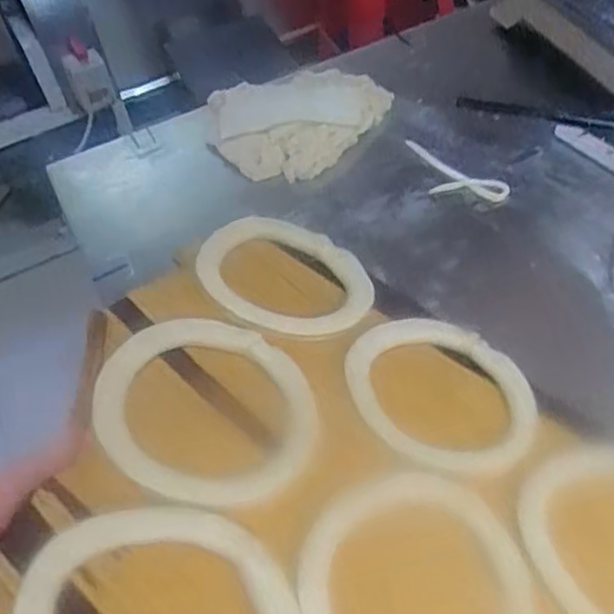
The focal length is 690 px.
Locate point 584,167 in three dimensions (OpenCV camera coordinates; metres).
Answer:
(0.329, -0.165, 0.812)

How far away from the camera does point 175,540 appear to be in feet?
1.479

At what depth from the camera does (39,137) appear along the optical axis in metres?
1.841

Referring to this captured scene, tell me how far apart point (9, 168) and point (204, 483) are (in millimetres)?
1884

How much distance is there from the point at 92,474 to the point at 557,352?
43.8 centimetres

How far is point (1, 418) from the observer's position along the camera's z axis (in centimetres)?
201.2

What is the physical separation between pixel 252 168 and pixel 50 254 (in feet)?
4.546

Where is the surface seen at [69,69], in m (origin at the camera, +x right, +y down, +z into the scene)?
(-0.542, -0.543, 1.607)

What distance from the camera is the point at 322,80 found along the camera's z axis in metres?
0.901

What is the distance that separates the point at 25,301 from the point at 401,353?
1.618 m

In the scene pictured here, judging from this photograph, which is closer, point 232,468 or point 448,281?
point 232,468

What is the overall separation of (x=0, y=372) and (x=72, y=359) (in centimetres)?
20.9

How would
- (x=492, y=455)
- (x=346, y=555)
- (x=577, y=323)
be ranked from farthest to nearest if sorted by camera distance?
(x=577, y=323)
(x=492, y=455)
(x=346, y=555)

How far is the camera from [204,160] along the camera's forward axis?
0.901 m

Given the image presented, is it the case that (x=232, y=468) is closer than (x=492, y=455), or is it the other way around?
(x=232, y=468)

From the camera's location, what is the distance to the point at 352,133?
2.877ft

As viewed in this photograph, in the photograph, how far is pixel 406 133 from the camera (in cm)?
87.7

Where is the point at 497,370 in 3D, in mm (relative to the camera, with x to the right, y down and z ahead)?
(171, 57, 613)

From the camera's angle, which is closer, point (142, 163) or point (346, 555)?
point (346, 555)

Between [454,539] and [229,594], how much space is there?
154 millimetres

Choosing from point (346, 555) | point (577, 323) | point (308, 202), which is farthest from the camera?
point (308, 202)

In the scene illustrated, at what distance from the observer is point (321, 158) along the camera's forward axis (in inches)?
34.18

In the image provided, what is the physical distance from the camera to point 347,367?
59.9cm
